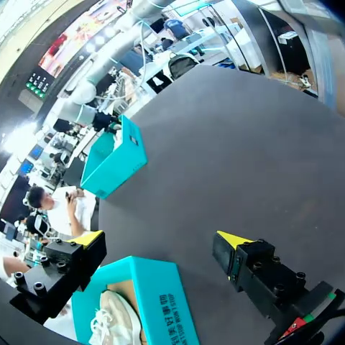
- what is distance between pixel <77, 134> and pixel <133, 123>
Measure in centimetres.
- 591.5 cm.
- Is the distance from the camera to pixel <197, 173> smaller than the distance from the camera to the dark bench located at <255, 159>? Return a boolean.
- False
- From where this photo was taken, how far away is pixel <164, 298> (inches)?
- 8.3 in.
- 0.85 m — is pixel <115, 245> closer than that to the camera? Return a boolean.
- True
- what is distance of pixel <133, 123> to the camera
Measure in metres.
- 0.821 m.
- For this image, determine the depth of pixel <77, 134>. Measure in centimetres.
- 526.2 cm.
